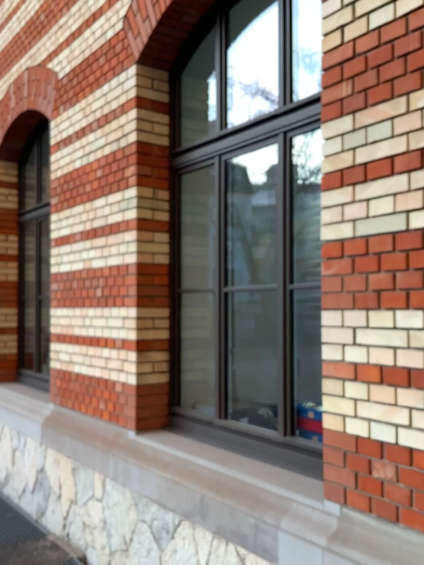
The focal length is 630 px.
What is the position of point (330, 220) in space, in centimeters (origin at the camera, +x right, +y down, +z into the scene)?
(49, -25, 260)

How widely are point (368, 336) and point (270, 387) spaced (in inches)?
41.2

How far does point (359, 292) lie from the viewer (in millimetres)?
2451

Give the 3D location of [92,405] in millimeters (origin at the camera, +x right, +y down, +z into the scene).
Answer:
(-865, 886, 4591)

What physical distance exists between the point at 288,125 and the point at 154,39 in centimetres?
126

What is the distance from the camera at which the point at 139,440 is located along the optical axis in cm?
391

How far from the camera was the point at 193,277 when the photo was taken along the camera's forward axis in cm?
436

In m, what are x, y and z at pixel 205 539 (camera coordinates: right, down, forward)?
(-0.03, 1.28, 3.16)

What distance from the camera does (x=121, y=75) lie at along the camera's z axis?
4.39m

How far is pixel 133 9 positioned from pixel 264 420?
277cm

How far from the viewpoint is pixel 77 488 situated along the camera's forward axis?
4431 mm

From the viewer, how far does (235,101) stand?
4001 mm

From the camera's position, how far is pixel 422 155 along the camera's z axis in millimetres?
2208

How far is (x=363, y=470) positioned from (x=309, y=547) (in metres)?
0.39

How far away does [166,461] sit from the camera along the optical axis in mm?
3545

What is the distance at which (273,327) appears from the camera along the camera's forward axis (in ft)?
10.7

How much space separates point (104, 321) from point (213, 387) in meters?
0.90

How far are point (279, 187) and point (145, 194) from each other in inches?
47.6

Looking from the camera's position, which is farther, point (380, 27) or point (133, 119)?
point (133, 119)

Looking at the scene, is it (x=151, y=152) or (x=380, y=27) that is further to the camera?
(x=151, y=152)
